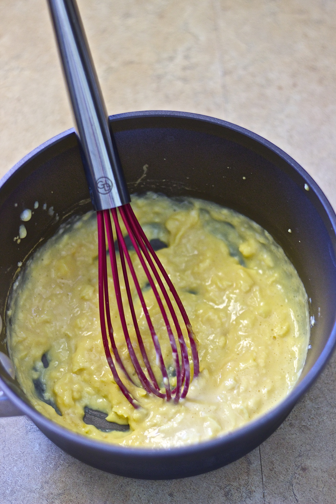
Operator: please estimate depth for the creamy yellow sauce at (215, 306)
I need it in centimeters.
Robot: about 46.1 cm
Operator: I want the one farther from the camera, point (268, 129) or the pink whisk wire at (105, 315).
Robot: point (268, 129)
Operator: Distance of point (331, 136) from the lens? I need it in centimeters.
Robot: about 54.6 cm
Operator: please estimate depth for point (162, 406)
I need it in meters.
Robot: about 0.426 m
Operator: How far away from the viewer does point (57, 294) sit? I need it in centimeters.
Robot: about 46.6 cm
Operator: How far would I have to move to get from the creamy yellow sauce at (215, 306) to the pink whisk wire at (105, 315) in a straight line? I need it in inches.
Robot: about 2.6 in
